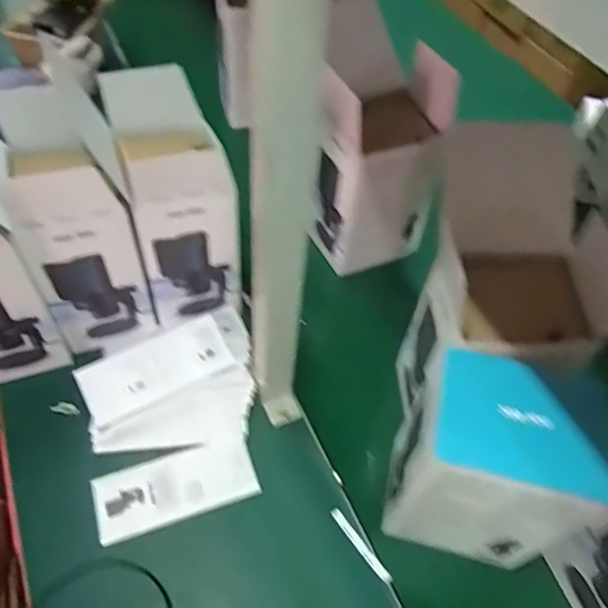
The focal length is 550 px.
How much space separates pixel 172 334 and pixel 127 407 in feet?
0.34

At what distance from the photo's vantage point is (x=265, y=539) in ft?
2.00

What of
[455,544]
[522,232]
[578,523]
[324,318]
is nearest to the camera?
[578,523]

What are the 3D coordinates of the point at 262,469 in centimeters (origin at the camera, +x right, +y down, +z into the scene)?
(-5.0, 19.9, 65.5)

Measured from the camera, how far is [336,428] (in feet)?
3.11

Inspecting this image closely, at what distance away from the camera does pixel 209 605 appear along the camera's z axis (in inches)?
22.61

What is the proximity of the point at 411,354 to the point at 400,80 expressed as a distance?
1.416 feet

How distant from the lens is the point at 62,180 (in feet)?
1.69

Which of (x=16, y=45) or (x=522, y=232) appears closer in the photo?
(x=522, y=232)

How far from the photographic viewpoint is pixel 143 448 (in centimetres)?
65.9

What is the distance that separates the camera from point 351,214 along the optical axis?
2.532 feet

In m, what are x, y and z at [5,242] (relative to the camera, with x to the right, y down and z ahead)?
(-0.296, -0.061, 0.542)

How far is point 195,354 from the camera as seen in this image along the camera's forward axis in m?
0.69

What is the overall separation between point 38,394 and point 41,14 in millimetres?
757

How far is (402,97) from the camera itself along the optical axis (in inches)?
28.94

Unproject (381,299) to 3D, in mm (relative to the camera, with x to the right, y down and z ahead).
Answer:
(129, -7, 906)

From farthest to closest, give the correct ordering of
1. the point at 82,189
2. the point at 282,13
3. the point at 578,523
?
the point at 82,189, the point at 578,523, the point at 282,13

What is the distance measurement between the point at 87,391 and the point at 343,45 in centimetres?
58.8

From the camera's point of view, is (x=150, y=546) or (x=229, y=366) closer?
(x=150, y=546)

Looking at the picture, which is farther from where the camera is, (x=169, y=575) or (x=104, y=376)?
(x=104, y=376)

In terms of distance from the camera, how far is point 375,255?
0.87 metres

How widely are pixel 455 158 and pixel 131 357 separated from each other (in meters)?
0.47

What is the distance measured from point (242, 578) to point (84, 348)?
35.7cm
